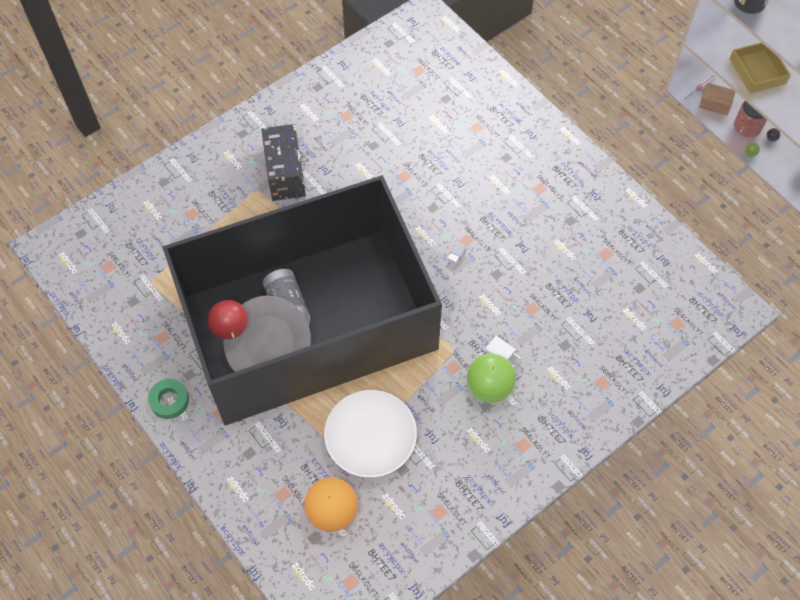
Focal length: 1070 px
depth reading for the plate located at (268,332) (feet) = 5.8
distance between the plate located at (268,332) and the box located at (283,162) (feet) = 1.1
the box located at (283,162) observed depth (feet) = 6.3
